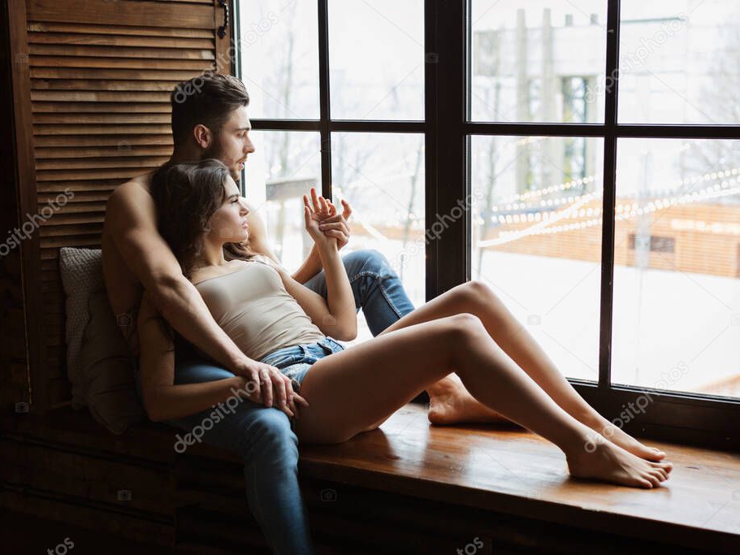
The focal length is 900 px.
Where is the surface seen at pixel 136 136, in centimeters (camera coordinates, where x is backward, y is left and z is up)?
(-259, 67, 41)

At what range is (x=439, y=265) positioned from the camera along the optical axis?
2530 mm

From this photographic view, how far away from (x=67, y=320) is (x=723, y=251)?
1745mm

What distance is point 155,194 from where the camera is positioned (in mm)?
2365

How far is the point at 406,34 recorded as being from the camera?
8.16 ft

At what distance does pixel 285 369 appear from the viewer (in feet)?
7.26

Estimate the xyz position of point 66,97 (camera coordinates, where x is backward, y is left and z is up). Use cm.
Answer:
(-247, 83, 49)

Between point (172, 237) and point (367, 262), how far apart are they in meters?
0.54

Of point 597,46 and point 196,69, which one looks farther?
point 196,69

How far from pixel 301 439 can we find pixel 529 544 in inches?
23.3

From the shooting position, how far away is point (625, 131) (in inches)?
87.2

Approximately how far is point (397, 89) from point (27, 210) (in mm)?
1068

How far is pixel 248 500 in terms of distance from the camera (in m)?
2.03

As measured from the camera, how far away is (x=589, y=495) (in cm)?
190

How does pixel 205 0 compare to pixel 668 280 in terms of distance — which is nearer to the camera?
pixel 668 280

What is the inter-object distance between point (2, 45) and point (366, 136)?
3.31 ft

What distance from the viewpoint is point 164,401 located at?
2.18 meters

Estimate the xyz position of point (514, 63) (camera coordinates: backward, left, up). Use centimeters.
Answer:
(-234, -38, 56)

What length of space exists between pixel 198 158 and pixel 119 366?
24.0 inches

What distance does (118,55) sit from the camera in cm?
253
